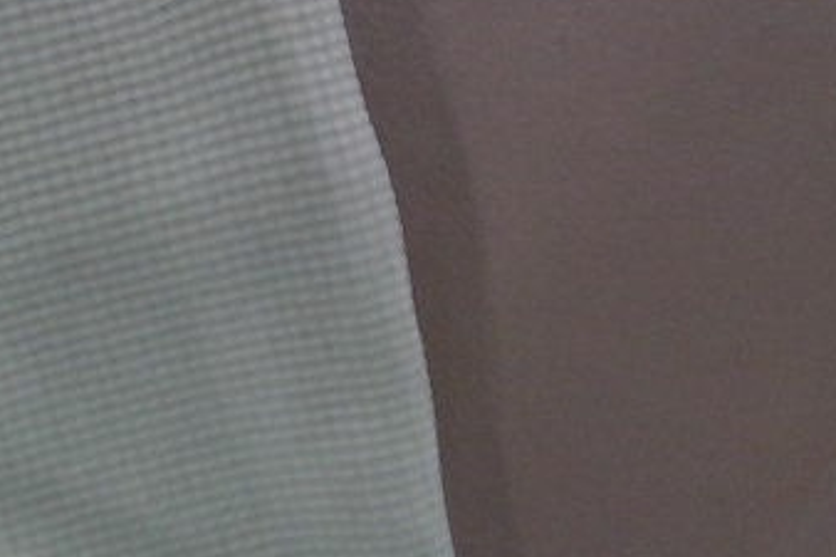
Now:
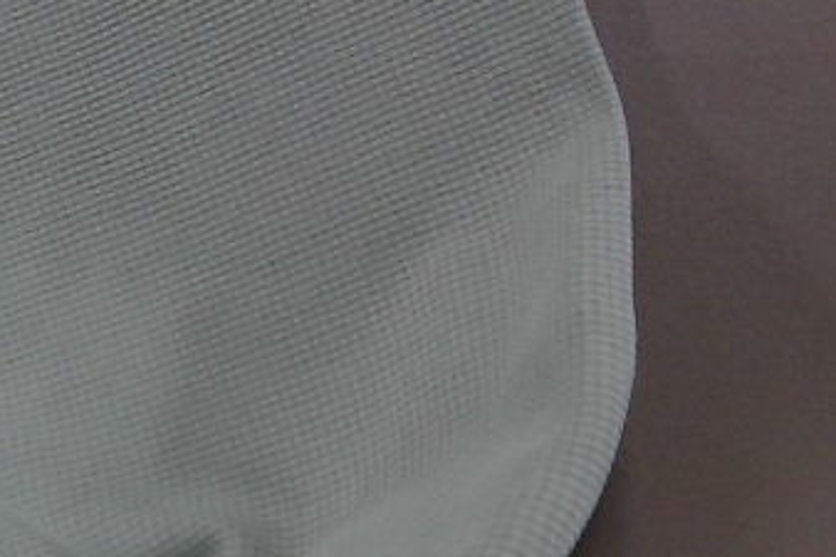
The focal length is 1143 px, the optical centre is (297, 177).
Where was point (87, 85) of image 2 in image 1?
out of view
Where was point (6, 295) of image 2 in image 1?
out of view
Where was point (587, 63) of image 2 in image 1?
out of view
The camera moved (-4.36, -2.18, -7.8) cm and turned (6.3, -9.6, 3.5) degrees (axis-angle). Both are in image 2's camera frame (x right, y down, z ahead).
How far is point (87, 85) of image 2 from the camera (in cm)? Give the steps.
Match in image 1: out of view, so can't triangulate
Estimated depth ≈ 24.5 cm
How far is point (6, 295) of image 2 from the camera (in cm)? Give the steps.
Match in image 1: out of view, so can't triangulate
Estimated depth ≈ 24.6 cm
